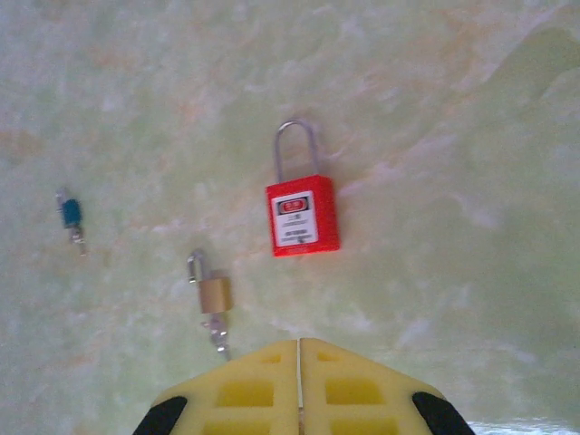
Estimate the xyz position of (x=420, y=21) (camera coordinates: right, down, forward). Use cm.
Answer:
(7.2, -11.0, 19.5)

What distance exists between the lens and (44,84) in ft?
1.393

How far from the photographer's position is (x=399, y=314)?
198 millimetres

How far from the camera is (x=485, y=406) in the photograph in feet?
0.572

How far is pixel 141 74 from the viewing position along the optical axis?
1.066 ft

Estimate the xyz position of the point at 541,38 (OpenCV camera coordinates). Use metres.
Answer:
(0.118, -0.086, 0.166)

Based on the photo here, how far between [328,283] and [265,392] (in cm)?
15.7

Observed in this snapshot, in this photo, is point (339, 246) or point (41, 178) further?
point (41, 178)

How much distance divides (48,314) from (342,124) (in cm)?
40.3

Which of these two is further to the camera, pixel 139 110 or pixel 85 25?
pixel 85 25

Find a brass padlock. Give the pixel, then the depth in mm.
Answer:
(214,295), 259 mm

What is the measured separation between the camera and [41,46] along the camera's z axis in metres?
0.431

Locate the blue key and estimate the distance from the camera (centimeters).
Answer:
(71, 214), 36.9 centimeters

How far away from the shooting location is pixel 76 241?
1.229 feet

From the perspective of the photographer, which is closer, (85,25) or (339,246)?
(339,246)

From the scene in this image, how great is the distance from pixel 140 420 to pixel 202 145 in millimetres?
251

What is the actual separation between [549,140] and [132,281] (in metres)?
0.327

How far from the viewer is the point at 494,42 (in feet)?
0.579

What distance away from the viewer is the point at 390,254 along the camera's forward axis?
201mm
